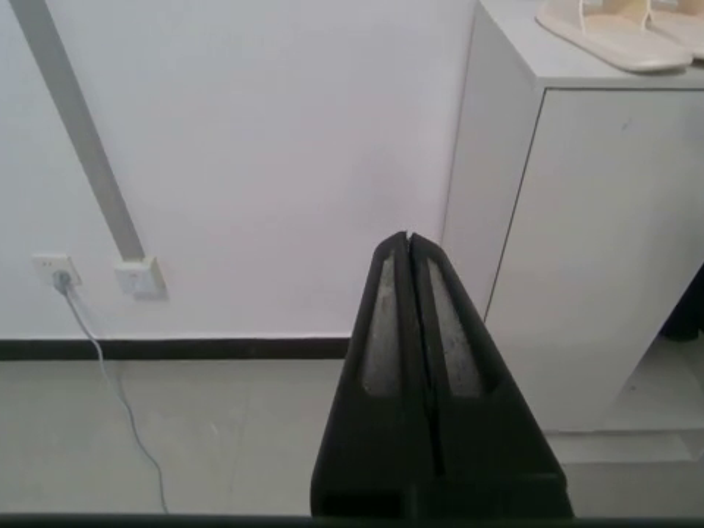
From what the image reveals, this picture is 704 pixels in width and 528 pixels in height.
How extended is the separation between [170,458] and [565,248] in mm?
840

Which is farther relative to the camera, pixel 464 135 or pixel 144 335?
pixel 144 335

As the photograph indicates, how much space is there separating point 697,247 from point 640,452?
0.642m

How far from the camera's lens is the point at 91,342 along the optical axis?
1.052 m

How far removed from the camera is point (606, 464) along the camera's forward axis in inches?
39.09

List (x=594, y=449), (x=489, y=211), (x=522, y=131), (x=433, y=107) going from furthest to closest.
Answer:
1. (x=594, y=449)
2. (x=433, y=107)
3. (x=489, y=211)
4. (x=522, y=131)

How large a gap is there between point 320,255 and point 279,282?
0.108 meters

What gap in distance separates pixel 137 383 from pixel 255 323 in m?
0.297

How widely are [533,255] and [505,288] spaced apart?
0.059 m

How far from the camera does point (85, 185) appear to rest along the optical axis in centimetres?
81.2

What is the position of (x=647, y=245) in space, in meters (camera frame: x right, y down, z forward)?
(0.365, -0.023, 0.575)

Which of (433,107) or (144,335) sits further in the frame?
(144,335)

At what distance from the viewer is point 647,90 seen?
1.465ft

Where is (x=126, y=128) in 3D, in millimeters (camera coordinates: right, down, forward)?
(-352, -212, 755)

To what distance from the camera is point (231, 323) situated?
3.416ft

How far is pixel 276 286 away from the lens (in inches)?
38.42

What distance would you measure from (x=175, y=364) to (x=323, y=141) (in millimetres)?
639

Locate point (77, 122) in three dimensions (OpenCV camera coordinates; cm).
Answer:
(-41.8, -21.5, 73.4)

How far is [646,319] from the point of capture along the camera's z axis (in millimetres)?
667

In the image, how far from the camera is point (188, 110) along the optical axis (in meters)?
0.739

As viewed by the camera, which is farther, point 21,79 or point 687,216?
point 21,79

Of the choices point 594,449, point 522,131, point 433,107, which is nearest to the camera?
point 522,131

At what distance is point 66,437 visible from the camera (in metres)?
0.979
